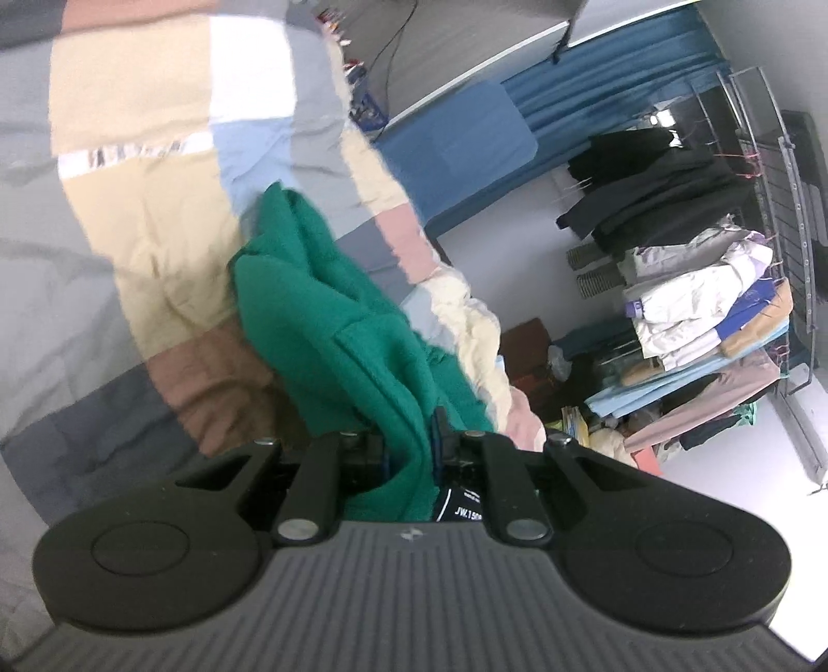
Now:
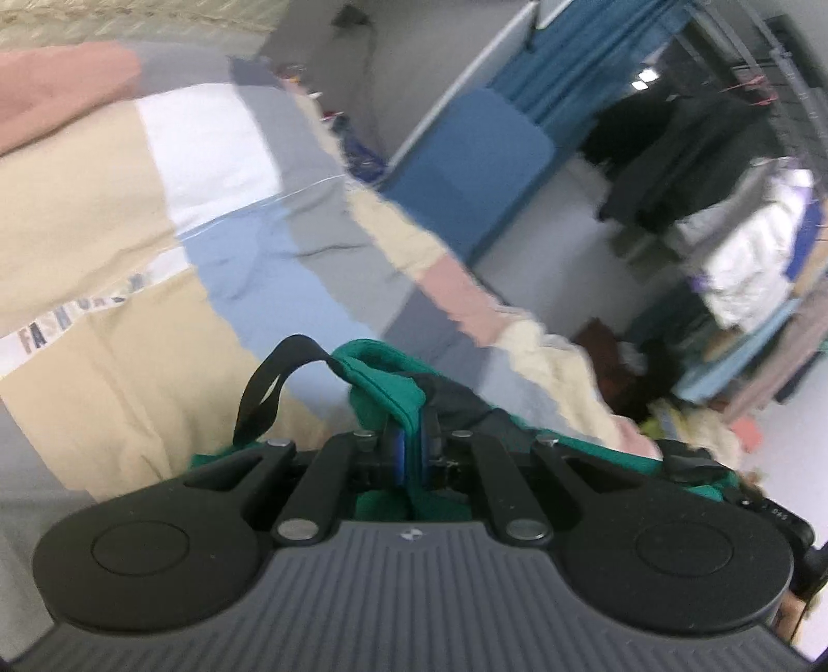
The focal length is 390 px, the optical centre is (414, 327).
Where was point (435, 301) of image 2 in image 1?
[384, 235]
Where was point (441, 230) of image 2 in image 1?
[413, 188]
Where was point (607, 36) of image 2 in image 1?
[632, 73]
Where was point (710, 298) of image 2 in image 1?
[642, 327]
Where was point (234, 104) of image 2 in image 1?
[279, 38]
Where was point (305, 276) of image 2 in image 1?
[291, 182]
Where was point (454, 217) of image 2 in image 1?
[430, 183]
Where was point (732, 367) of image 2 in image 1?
[644, 398]
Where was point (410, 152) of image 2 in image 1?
[411, 116]
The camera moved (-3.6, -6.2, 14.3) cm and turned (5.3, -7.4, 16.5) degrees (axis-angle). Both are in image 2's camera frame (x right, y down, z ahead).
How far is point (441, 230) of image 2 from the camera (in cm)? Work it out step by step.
Match in image 1: (413, 188)
Lens distortion: small
With the camera's turn undone = (413, 188) rotated by (-5.3, 7.4, -16.5) degrees = (429, 226)
Disparity in x = 429 − 441 = -12 px
Pixels from centre = 429 − 414 = 15 px
Depth = (focal length × move right − pixels from centre × move ahead) / disparity = (390 × (-3.6) − 15 × 14.3) / (-12) = (-1404 − 214.5) / (-12) = -1618.5 / (-12) = 134.9 cm
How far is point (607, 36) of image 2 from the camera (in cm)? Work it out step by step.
Match in image 1: (632, 73)
Lens distortion: too large to triangulate
Estimated depth ≈ 147.0 cm
